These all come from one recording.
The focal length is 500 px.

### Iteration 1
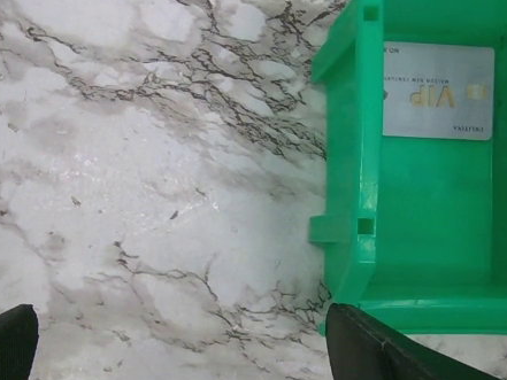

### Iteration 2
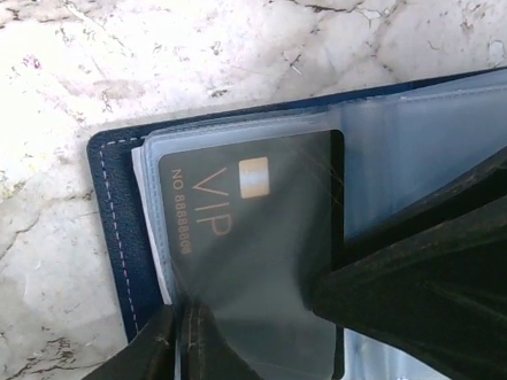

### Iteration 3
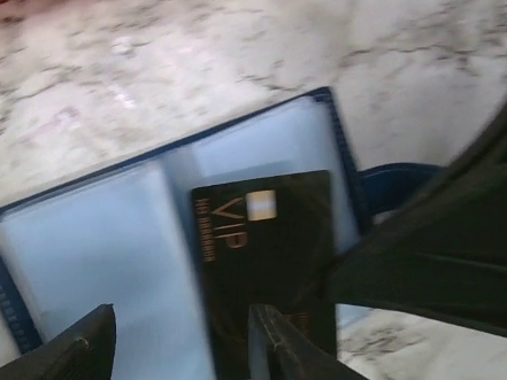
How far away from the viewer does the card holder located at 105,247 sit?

189 millimetres

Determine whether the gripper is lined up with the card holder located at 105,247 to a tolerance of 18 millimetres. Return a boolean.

False

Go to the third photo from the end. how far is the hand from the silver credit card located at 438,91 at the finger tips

225 millimetres

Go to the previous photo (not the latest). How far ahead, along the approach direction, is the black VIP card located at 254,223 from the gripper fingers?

18 millimetres

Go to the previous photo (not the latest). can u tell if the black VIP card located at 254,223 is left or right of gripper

Right

